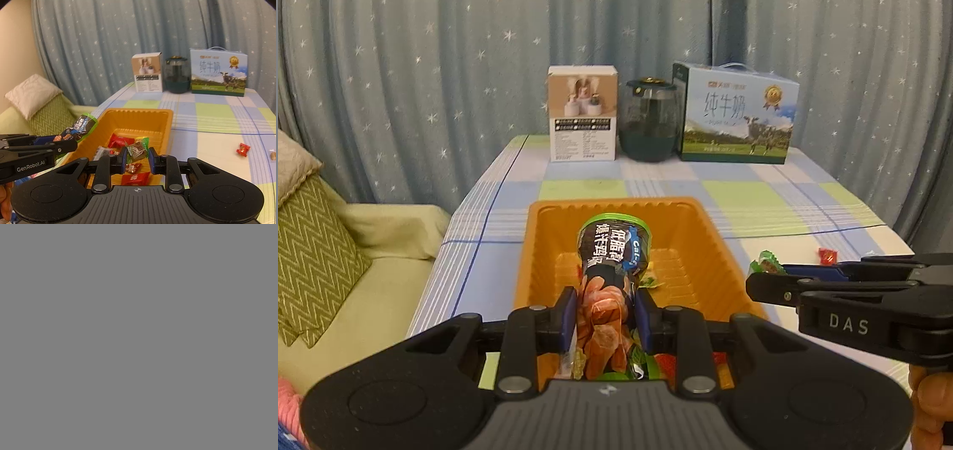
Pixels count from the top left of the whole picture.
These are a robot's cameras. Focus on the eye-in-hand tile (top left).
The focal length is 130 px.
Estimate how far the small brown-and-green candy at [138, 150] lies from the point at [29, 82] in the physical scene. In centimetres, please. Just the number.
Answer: 126
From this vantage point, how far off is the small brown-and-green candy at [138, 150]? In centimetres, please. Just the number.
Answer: 14
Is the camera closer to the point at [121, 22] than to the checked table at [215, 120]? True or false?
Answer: false
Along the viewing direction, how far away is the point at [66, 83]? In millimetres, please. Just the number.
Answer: 1144
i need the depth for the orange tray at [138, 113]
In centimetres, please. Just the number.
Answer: 38
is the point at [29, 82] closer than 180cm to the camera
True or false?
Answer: true
